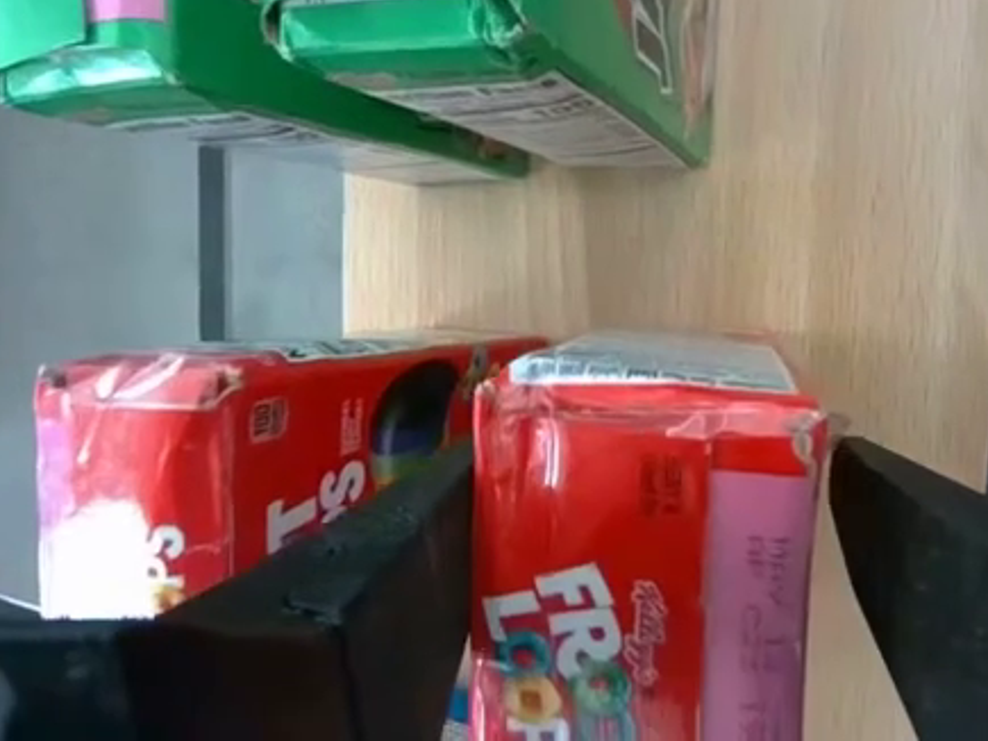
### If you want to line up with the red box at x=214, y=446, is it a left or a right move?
Going by the photo, left.

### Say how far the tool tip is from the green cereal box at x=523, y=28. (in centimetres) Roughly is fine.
6 centimetres from the fingertips.

